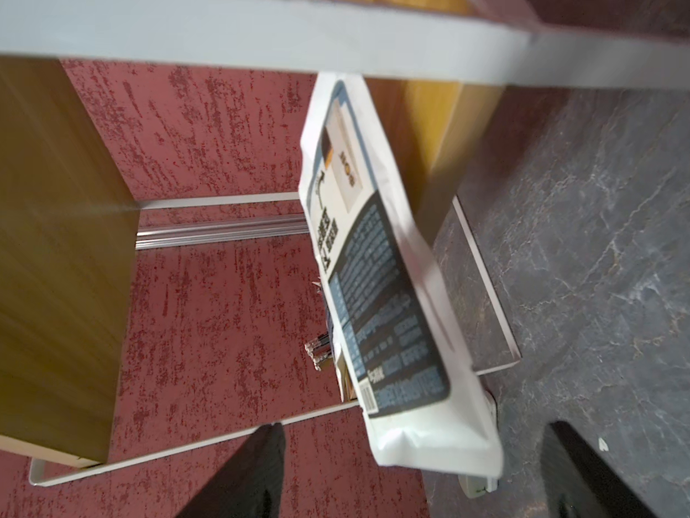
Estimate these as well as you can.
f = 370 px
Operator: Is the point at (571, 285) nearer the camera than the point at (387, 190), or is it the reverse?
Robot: The point at (387, 190).
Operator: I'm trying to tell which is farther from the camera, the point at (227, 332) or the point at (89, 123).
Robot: The point at (227, 332).
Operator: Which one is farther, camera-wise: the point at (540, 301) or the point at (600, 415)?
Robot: The point at (540, 301).
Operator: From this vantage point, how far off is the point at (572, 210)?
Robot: About 0.246 m.
